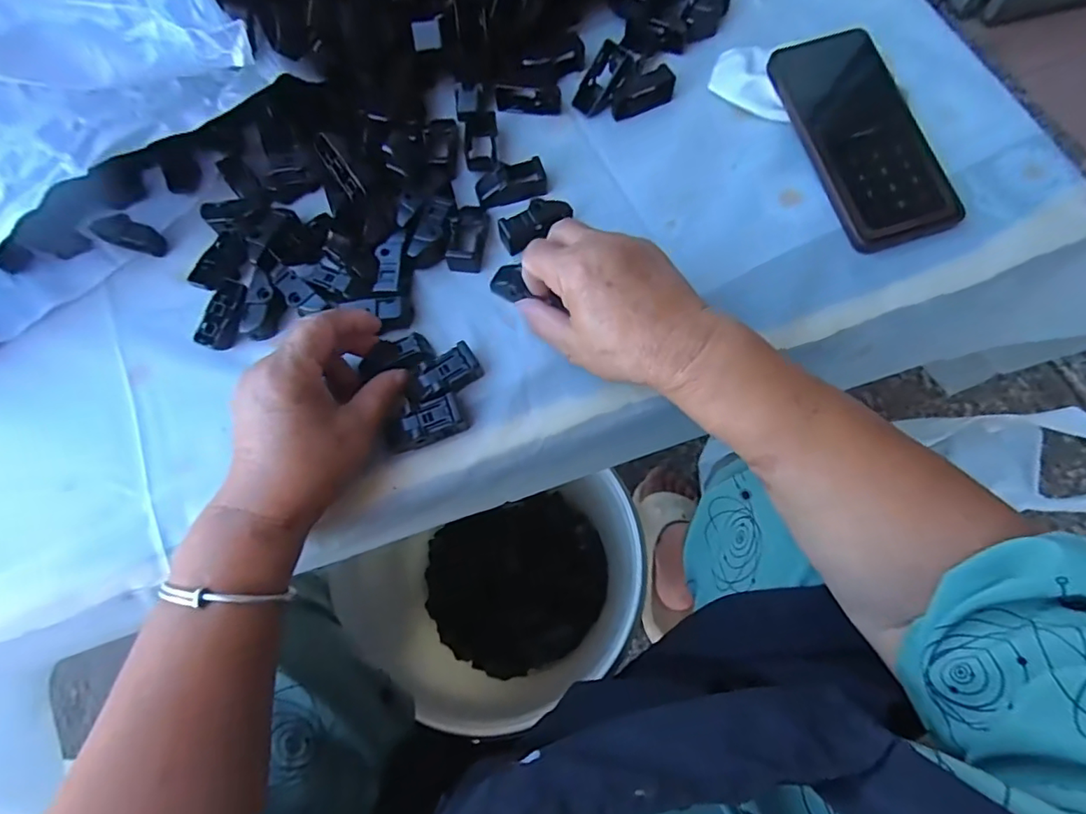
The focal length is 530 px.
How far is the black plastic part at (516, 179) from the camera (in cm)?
37.9
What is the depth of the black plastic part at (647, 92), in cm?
40.2
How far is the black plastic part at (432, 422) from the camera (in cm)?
32.4
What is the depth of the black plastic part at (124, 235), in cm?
37.6
